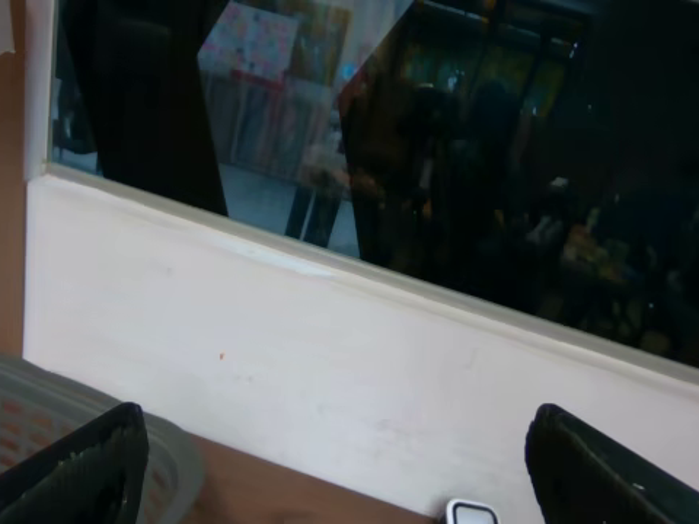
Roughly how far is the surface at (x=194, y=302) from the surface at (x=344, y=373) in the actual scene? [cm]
Approximately 25.4 cm.
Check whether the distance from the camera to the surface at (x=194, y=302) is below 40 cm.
no
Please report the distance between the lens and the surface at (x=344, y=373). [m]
Roughly 0.722 m.
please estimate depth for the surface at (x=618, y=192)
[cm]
Maybe 62.7 cm.
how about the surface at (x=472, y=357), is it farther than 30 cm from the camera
yes
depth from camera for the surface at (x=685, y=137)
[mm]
595 mm, roughly.
